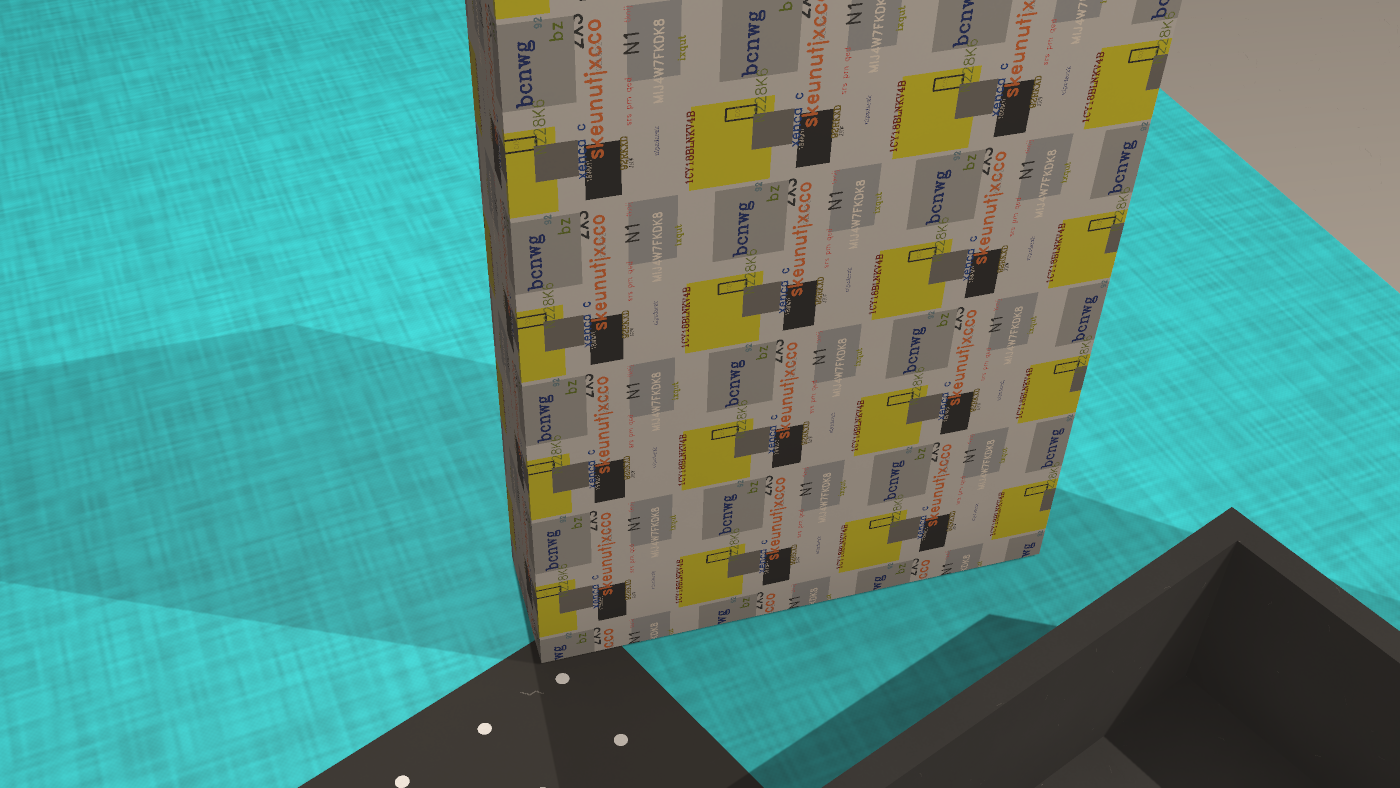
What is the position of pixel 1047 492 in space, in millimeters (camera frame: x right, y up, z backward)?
(128, -36, -587)

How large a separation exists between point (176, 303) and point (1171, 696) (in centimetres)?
44.9

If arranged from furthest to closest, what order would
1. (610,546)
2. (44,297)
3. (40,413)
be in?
(44,297)
(40,413)
(610,546)

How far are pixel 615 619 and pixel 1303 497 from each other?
0.284 m

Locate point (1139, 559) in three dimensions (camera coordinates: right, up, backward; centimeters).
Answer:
(16.9, -6.4, -61.2)

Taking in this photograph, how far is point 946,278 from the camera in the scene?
497 mm

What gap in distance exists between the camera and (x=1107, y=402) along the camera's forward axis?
676mm

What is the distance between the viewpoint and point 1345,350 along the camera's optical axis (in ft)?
2.312

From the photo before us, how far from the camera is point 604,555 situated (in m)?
0.538

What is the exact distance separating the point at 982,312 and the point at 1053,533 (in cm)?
14.4

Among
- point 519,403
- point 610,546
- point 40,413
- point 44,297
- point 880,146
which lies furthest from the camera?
point 44,297

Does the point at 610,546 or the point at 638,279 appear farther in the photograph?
the point at 610,546

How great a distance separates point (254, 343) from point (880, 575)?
0.292 m

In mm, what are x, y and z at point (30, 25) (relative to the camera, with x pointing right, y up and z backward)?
(-368, 202, -876)

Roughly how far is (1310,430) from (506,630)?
344 millimetres

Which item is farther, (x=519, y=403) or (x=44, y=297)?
(x=44, y=297)

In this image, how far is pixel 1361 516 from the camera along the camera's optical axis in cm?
63.2

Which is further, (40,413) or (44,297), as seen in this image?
(44,297)

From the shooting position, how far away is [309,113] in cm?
82.0

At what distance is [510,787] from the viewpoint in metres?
0.531

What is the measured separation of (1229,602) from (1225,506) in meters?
0.108

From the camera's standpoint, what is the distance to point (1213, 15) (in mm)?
2138

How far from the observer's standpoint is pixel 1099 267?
0.514 m
